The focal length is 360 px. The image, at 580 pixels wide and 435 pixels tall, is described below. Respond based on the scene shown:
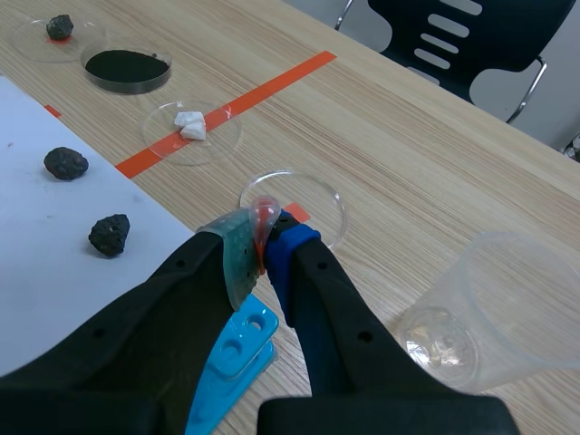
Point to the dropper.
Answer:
(261, 219)

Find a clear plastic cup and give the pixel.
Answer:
(494,298)

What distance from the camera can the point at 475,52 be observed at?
0.93 metres

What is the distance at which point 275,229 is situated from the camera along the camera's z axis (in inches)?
4.32

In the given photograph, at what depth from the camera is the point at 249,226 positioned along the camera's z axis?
11.5 cm

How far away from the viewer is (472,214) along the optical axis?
0.34 metres

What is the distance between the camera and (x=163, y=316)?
0.239 ft

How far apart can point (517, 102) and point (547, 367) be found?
1.31 metres

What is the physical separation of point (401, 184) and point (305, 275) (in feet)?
0.94

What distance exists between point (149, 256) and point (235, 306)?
16.9 cm

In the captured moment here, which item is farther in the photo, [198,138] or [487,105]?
[487,105]

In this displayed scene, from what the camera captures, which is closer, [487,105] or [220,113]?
[220,113]

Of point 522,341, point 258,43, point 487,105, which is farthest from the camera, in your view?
point 487,105

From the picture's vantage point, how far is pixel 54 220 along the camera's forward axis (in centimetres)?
26.0

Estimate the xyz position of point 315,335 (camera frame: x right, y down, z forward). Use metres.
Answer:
(0.005, 0.027, 0.080)

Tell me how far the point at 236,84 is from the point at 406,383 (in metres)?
0.39

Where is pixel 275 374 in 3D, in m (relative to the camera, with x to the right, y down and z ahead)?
(-0.013, 0.102, 0.226)

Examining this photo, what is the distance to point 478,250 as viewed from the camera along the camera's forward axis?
0.675 ft

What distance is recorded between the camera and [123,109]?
1.123 feet
